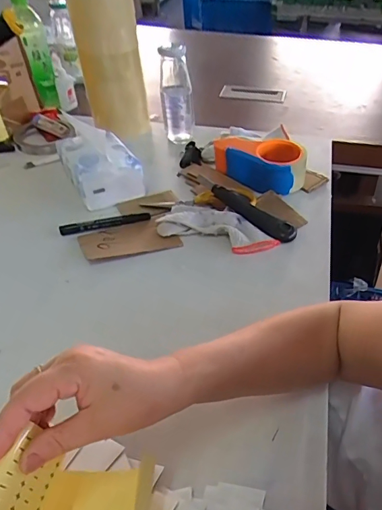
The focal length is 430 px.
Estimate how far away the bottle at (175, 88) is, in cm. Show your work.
Endpoints: (172, 43), (180, 145)
True size ≈ 19.5 cm
Size in the image = √((180 − 172)² + (145 − 43)²) = 102 px
Depth = focal length × true size / size in the image = 430 × 19.5 / 102 = 82.2 cm
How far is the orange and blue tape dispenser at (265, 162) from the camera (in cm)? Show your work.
Endpoints: (214, 163), (306, 168)
True size ≈ 15.8 cm
Size in the image = √((306 − 214)² + (168 − 163)²) = 92 px
Depth = focal length × true size / size in the image = 430 × 15.8 / 92 = 73.8 cm
